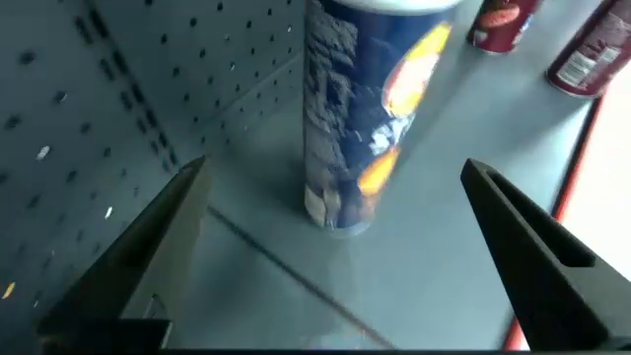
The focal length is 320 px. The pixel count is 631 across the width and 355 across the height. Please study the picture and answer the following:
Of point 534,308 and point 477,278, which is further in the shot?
point 477,278

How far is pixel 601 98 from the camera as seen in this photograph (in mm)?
393

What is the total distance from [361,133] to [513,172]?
228mm

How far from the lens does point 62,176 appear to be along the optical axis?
210mm

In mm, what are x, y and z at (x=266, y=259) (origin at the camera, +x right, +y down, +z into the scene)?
(-40, 64, 273)

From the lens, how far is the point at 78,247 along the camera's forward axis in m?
0.25

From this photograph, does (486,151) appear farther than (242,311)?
Yes

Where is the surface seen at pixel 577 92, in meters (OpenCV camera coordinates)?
(0.315, -0.110, 0.385)

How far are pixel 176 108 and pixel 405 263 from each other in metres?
0.22

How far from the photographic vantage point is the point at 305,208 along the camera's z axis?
0.30 meters

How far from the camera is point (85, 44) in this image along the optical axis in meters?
0.18

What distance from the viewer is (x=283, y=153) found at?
1.105 feet

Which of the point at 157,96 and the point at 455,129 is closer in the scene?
the point at 157,96

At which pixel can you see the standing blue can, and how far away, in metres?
(370, 108), 0.162 metres

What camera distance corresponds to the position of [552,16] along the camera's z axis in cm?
49.2

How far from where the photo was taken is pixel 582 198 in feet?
1.03

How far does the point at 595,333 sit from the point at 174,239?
0.334 ft

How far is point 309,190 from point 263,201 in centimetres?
6.9

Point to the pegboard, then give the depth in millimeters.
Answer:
(118, 99), 214 millimeters
